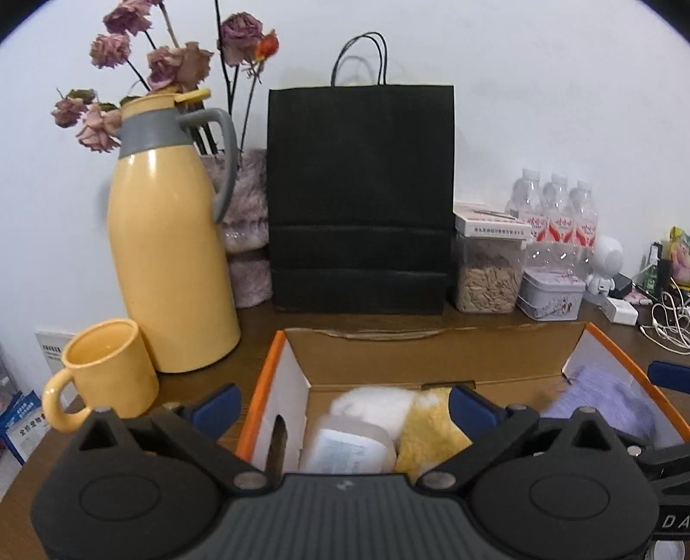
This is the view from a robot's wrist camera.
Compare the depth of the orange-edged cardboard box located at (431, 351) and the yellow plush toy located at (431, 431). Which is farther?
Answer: Looks like the orange-edged cardboard box.
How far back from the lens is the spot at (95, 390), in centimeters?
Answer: The camera is 22.9 cm from the spot at (95, 390).
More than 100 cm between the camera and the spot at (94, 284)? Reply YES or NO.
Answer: NO.
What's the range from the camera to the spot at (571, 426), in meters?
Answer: Somewhere near 0.074 m.
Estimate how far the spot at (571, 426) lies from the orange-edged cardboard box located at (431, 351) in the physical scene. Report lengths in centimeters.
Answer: Close to 21.6 cm.
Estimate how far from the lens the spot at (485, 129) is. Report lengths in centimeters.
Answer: 43.7 cm, roughly.
